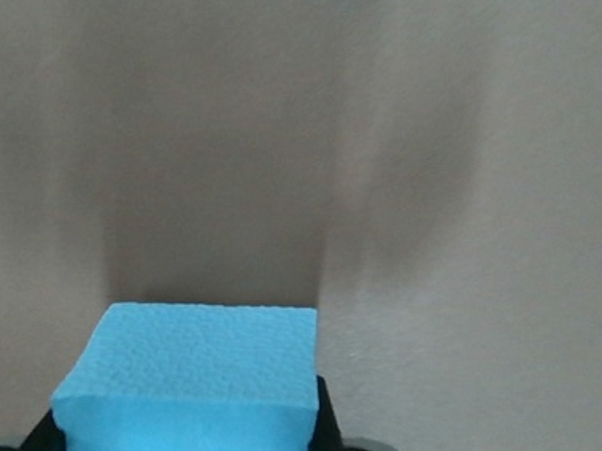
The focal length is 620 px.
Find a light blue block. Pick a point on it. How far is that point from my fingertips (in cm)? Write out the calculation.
Where the fingertips would meet: at (196, 429), depth ≈ 16.4 cm
Light blue block: at (186, 405), depth ≈ 12.4 cm
Ahead = object depth - fingertip depth = 12.4 - 16.4 = -4.0 cm
Right of the fingertips ≈ 0.0 cm
Down from the fingertips ≈ -2.0 cm
Distance = √(ahead² + right² + down²) = √((-4.0)² + 0.0² + (-2.0)²) = 4.5 cm
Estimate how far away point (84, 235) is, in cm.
18.5
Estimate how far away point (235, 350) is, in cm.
14.6
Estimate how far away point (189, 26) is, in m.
0.17
